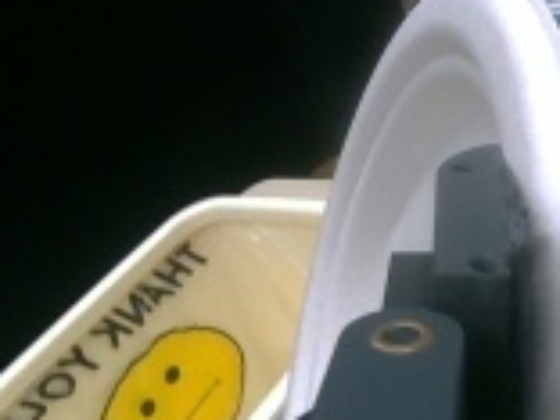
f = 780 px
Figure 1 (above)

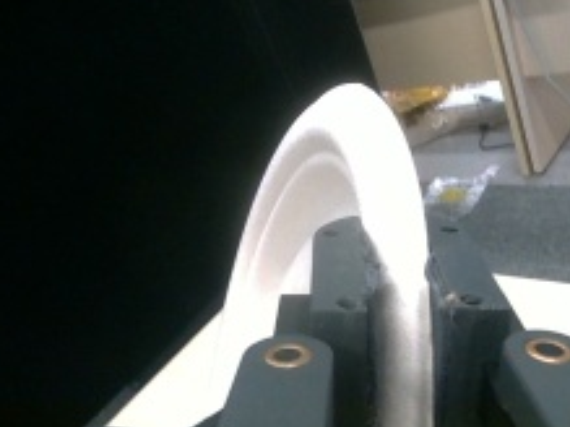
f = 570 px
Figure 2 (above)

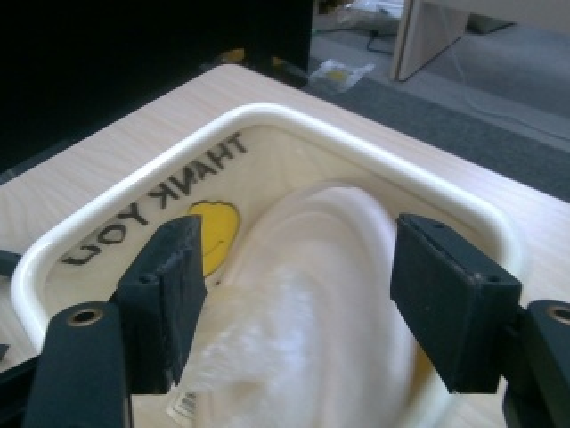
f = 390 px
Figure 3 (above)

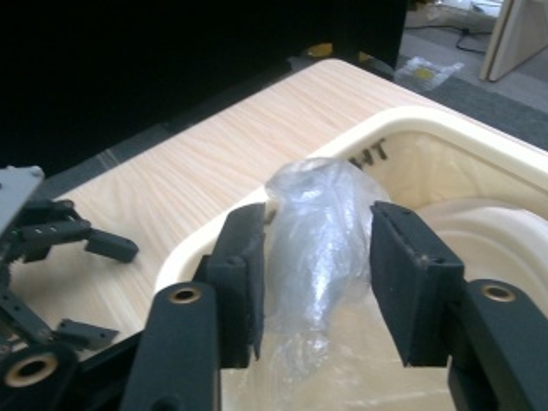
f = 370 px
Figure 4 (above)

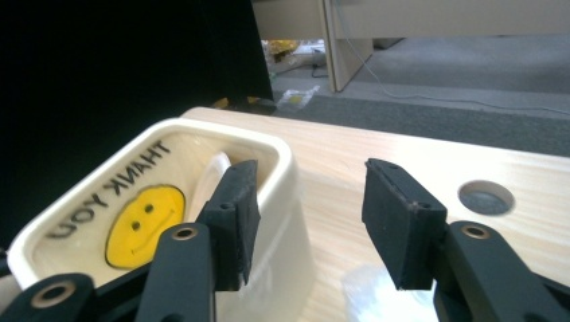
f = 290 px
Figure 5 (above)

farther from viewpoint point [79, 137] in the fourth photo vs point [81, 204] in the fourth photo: point [79, 137] in the fourth photo
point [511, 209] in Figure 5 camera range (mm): 291
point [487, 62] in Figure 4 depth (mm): 1485
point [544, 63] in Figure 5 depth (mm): 1552
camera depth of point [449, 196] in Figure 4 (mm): 196
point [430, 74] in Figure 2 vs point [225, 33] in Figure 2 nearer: point [225, 33] in Figure 2
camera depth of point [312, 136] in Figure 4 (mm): 415
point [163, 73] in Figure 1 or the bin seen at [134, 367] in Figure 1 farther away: point [163, 73] in Figure 1
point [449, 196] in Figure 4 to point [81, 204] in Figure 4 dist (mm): 350
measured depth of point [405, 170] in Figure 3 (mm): 176
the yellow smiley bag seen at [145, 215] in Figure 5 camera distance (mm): 273
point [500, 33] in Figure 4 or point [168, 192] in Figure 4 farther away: point [500, 33] in Figure 4
